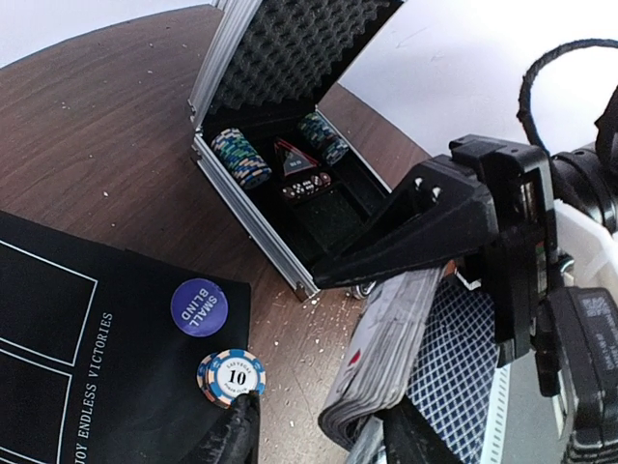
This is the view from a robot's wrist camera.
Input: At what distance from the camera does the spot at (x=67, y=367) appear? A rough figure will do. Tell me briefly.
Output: Depth: 17cm.
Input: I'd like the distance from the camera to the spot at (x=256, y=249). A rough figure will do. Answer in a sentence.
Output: It's about 32cm away.
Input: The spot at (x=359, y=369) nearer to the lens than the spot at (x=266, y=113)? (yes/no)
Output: Yes.
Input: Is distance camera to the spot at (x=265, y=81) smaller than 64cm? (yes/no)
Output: Yes.
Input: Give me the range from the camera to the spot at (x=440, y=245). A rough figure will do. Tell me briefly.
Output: 11cm from the camera.
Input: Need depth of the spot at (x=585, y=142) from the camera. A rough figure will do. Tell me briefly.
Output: About 51cm from the camera.
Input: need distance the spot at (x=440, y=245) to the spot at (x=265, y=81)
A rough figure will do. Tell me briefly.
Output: Looks like 32cm.
